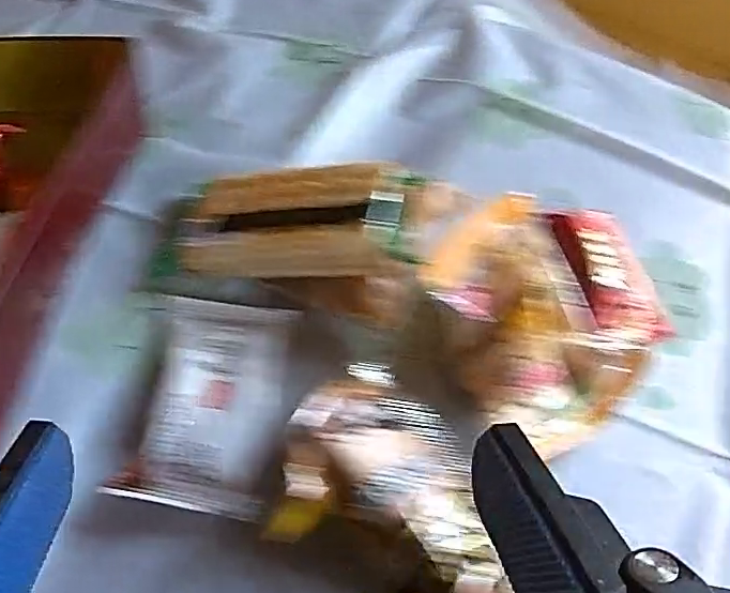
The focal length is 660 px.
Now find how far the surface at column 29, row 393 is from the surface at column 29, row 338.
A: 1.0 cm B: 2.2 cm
B
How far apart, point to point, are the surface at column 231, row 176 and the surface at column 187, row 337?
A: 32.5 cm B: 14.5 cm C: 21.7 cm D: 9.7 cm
D
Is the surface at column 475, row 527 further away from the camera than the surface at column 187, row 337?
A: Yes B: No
B
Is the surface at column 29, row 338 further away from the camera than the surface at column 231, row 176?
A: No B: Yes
A
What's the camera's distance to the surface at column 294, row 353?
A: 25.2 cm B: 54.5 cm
A
